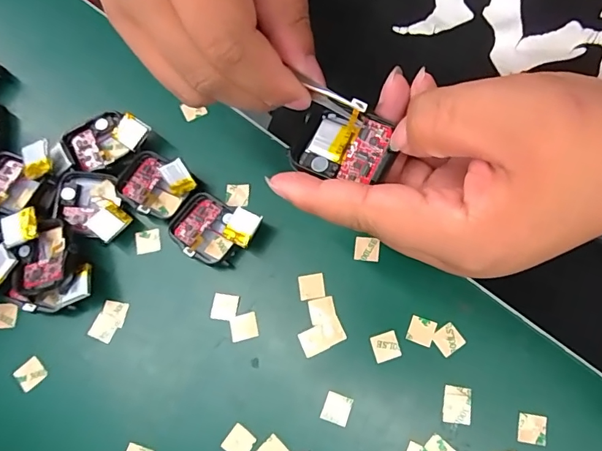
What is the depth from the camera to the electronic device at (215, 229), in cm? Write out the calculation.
Edges: (176, 213), (247, 246)
Real size parallel to the image plane ≈ 4.9 cm
Apparent size = sqrt((247 - 176)^2 + (246 - 213)^2) = 78 px
Focal length ≈ 450 px
Distance from the camera = focal length * real size / apparent size = 450 * 4.9 / 78 = 28.3 cm
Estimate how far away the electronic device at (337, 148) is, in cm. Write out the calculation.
Edges: (298, 136), (395, 155)
Real size parallel to the image plane ≈ 4.3 cm
Apparent size = sqrt((395 - 298)^2 + (155 - 136)^2) = 99 px
Distance from the camera = focal length * real size / apparent size = 450 * 4.3 / 99 = 19.5 cm
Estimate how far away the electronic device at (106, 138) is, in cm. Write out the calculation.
Edges: (70, 161), (142, 121)
Real size parallel to the image plane ≈ 5.5 cm
Apparent size = sqrt((142 - 70)^2 + (161 - 121)^2) = 82 px
Distance from the camera = focal length * real size / apparent size = 450 * 5.5 / 82 = 30.2 cm
